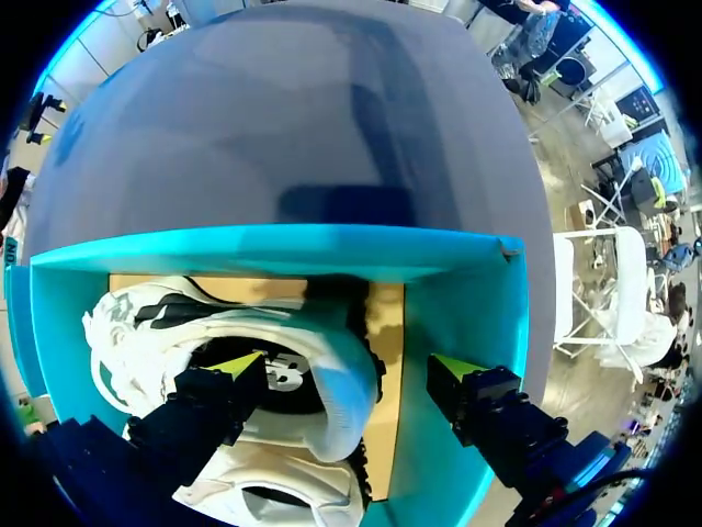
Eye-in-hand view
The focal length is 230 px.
Say which is nearer to the lens: the shoe at (330, 407) or the spot at (467, 156). Answer in a sentence. That would be the shoe at (330, 407).
What's the 3D distance the spot at (230, 96) to the shoe at (330, 407)? Round it. Answer in a sentence. It's about 13 in.
Find out if the spot at (316, 367) is farther than 3 in from the camera
True or false? True
What's the camera's distance to the spot at (194, 186)? Round it. Tell me briefly. About 8 in.
From where this photo was taken, how far away is the spot at (162, 344)? Round it. Tell me briefly. Estimated at 3 in.
Which one is more distant from the lens: the spot at (230, 96) or the spot at (336, 394)? Tell me briefly. The spot at (230, 96), by depth.
Find the depth of the spot at (246, 299). Round it. Answer in a sentence. Its depth is about 7 in.
